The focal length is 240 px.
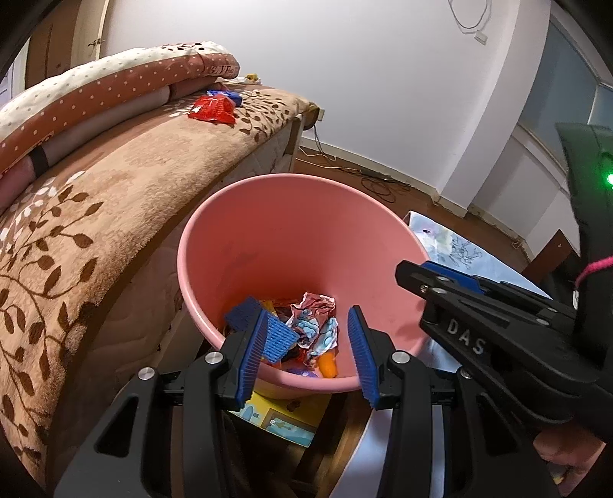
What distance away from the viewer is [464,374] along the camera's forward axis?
0.204 feet

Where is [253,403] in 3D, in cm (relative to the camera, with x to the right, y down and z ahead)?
(-7.8, 22.0, 28.7)

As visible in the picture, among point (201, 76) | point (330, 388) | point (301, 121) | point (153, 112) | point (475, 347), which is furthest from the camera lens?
point (301, 121)

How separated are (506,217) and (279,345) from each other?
7.879 feet

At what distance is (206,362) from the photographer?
0.072 m

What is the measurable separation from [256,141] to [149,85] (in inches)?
10.70

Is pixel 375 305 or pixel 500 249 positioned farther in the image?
pixel 500 249

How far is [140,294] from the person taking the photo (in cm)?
22.6

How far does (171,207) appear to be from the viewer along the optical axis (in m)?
0.236

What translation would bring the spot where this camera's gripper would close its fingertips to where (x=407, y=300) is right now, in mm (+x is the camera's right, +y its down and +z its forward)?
(99, 12, 85)

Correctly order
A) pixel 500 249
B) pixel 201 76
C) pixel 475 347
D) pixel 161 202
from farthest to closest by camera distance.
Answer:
1. pixel 500 249
2. pixel 201 76
3. pixel 161 202
4. pixel 475 347

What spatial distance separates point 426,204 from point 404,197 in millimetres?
203

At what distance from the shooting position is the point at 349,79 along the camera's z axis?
4.032 feet

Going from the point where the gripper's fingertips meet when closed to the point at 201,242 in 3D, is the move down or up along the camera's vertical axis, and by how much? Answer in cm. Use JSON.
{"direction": "up", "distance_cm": 4.4}

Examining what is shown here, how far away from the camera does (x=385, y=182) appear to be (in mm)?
1568

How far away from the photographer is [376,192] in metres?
1.419

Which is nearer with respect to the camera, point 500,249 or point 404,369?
point 404,369

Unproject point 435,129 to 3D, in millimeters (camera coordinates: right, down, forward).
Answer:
(896, -857, 1307)

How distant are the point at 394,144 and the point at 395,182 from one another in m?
0.286

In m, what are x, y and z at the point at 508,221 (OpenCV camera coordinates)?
(1.945, -0.301, 1.649)

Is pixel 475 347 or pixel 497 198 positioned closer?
pixel 475 347

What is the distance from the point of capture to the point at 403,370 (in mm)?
69

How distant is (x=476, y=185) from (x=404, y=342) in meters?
1.770

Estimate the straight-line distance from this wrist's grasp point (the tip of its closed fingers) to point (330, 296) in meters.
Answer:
0.240

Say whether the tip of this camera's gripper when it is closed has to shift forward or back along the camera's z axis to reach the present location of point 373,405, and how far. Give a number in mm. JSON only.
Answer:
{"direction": "back", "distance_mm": 65}

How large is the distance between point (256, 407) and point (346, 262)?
0.249 meters

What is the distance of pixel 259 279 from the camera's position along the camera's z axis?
337 mm
